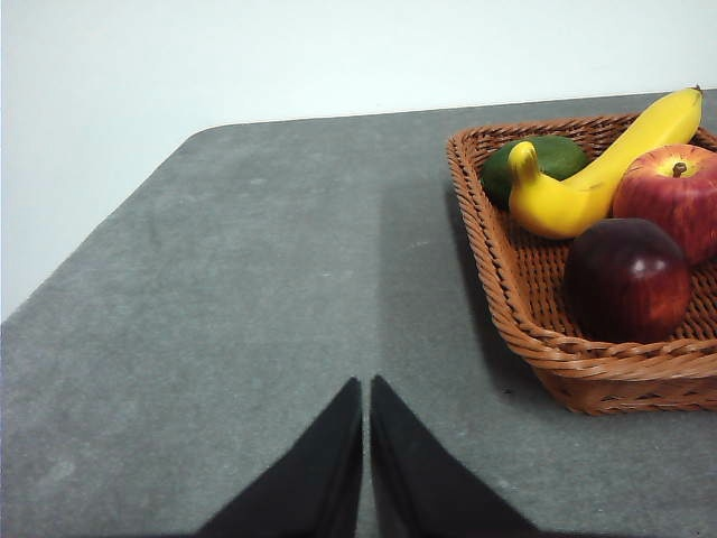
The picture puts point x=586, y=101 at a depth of 68.5cm.
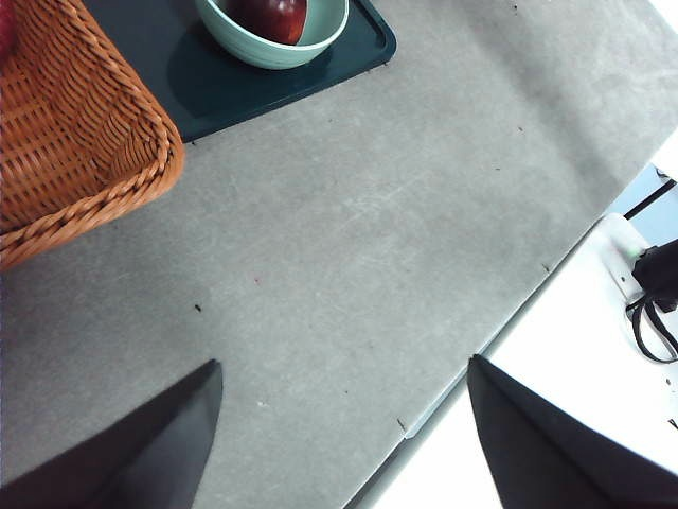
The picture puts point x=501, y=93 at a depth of 53.1cm.
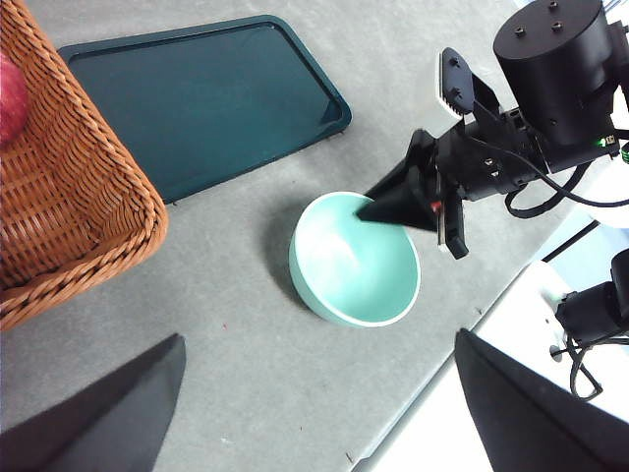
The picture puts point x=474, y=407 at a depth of 10.9cm.
